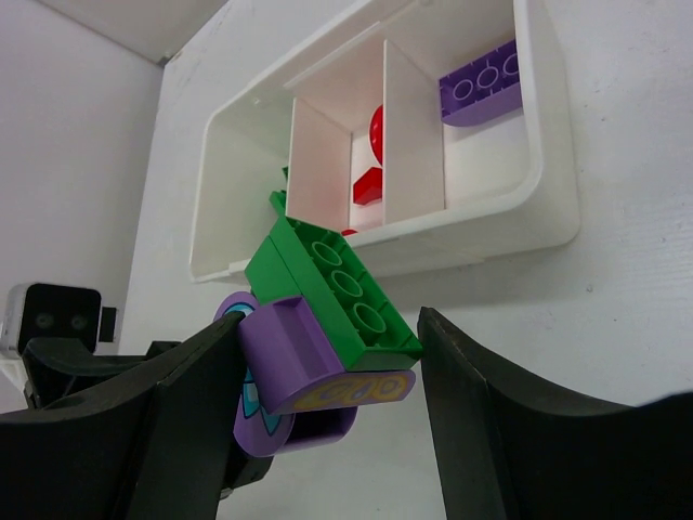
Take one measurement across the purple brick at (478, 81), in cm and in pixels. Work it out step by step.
True size ≈ 3.7 cm
Endpoints: (470, 62), (494, 118)
Size in pixels = √((494 - 470)² + (118 - 62)²) = 61 px
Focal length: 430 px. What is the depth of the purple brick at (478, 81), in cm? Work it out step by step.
Distance from the camera = focal length × true size / size in pixels = 430 × 3.7 / 61 = 26.1 cm
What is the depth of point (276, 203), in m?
0.367
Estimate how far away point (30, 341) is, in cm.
19.9
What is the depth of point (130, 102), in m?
0.774
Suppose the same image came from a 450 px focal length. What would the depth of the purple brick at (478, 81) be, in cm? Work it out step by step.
Distance from the camera = focal length × true size / size in pixels = 450 × 3.7 / 61 = 27.3 cm
